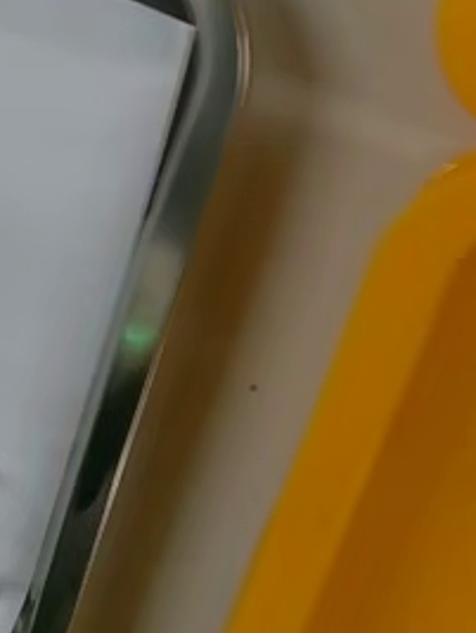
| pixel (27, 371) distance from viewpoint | 29 cm |
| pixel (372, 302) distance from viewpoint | 19 cm |
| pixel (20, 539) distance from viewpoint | 31 cm |
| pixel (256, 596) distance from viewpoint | 22 cm |
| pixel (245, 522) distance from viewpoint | 29 cm |
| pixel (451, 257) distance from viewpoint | 18 cm |
